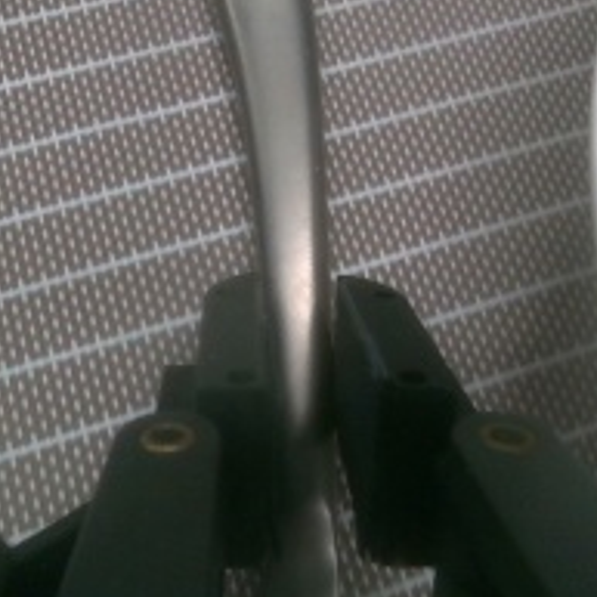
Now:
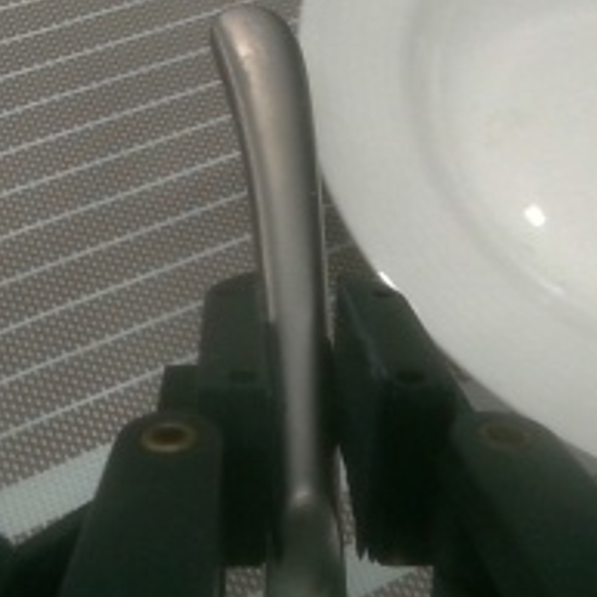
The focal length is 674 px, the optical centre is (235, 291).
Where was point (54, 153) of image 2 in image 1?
[110, 221]
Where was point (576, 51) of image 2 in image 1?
out of view
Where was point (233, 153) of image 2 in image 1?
[402, 249]
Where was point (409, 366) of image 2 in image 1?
on the gripper
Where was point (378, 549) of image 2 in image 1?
on the gripper
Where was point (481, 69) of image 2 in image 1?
out of view
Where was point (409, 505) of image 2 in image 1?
on the gripper
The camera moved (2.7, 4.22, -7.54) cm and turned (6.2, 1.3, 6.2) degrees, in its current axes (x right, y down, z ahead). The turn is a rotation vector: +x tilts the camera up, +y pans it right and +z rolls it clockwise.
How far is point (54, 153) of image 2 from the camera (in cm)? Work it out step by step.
Match in image 1: (110, 221)
Lens distortion: small
Without the rotation = (110, 221) rotated by (-6.2, -1.3, -6.2) degrees = (92, 309)
Disparity in y = 309 - 153 = 156 px
Pixels from centre = 309 - 291 = 18 px
Depth = (focal length × move down - pixels from centre × move ahead) / disparity = (674 × 4.22 - 18 × (-7.54)) / 156 = (2844.28 - (-135.72)) / 156 = 2980 / 156 = 19.1 cm
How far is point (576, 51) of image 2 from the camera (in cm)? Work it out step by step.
Match in image 1: out of view, so can't triangulate
Depth by eye ≈ 20.4 cm
